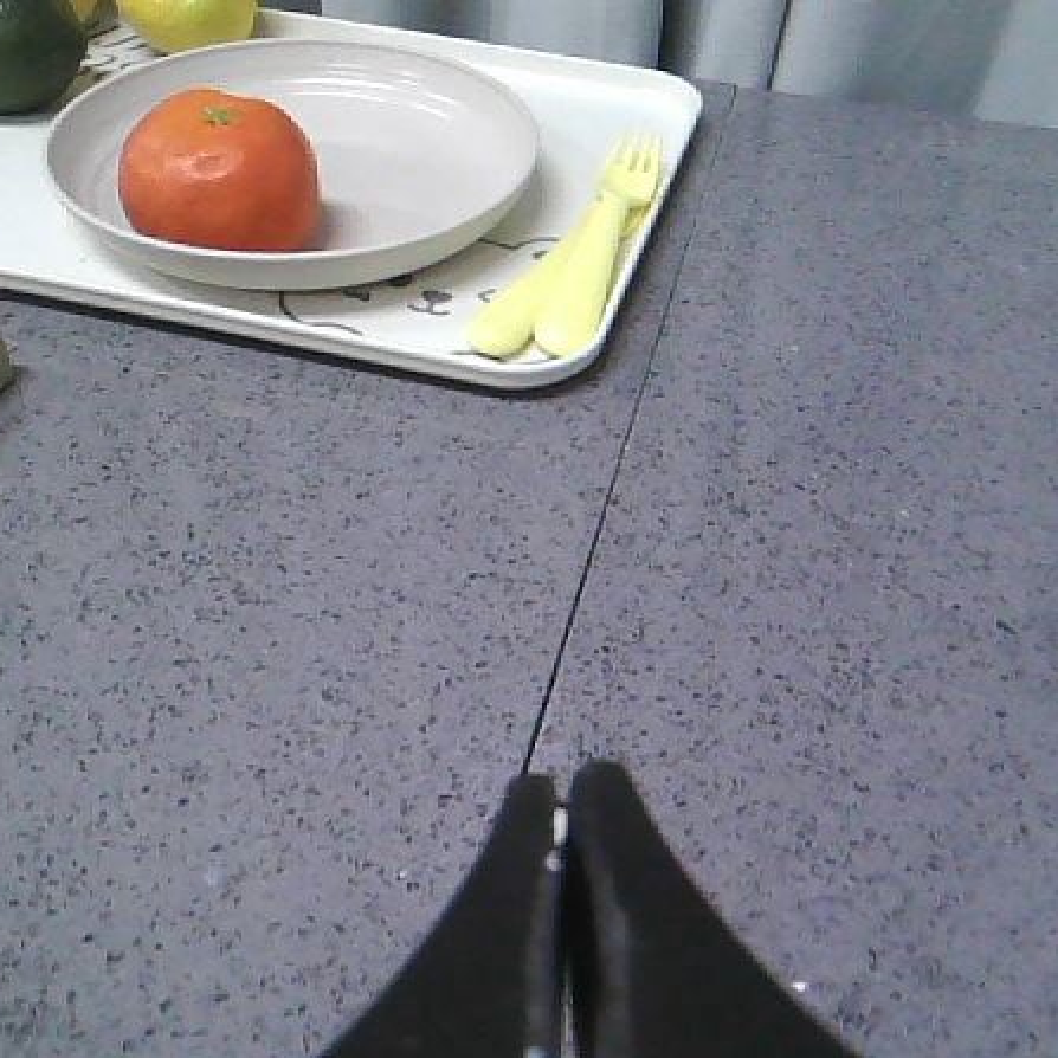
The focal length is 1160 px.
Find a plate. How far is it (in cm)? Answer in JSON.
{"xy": [422, 143], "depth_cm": 54.3}
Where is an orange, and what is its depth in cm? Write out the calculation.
Location: (218, 166)
Opposite edges: (119, 169), (315, 169)
Size in pixels = 315 - 119 = 196 px
Real size ~ 6.9 cm
Distance from the camera = focal length * real size / size in pixels = 1160 * 6.9 / 196 = 40.8 cm
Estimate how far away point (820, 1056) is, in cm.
6.7
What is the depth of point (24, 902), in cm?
26.8
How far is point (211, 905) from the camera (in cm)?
26.9
